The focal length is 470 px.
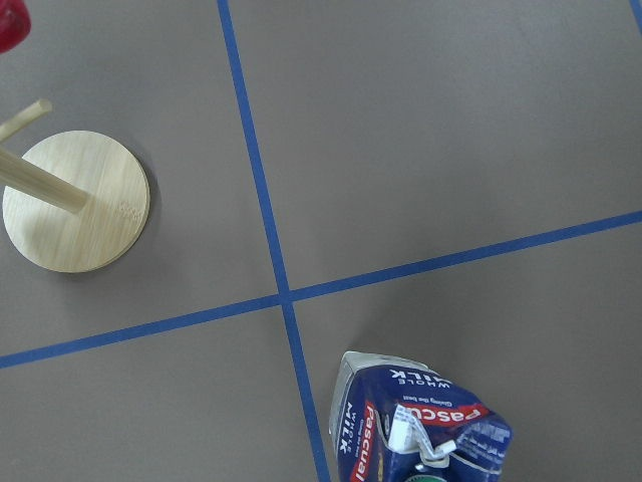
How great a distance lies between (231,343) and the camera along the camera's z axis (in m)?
0.408

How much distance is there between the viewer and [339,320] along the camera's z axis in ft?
1.353

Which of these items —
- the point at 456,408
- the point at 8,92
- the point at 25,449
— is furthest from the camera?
the point at 8,92

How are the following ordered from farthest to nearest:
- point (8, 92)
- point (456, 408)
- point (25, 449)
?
point (8, 92), point (25, 449), point (456, 408)

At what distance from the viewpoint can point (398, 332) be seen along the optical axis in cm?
41.2

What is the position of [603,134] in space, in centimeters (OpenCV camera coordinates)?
(26.8, -10.4, 44.2)

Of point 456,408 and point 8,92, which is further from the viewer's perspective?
point 8,92

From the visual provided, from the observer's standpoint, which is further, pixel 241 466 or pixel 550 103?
pixel 550 103

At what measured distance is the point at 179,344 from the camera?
407mm

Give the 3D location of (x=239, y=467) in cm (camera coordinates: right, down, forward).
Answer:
(-6.9, 18.8, 39.3)

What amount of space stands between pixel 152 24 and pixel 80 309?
0.911 ft

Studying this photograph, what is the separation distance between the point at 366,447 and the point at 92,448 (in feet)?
0.862

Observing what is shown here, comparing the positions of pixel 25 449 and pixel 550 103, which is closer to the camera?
pixel 25 449

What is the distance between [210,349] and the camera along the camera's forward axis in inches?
16.01

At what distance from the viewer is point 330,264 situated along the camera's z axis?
16.52 inches

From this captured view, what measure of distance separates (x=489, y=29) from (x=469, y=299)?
0.264 meters

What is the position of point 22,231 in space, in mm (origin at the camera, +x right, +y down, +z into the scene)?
(-262, -11, 409)

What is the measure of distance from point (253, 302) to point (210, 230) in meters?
0.076

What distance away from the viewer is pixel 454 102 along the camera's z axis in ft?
1.457

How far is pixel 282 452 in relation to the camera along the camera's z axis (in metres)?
0.395

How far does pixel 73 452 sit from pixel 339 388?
0.232 meters

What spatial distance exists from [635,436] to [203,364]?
38.0 cm

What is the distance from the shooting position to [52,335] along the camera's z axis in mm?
406
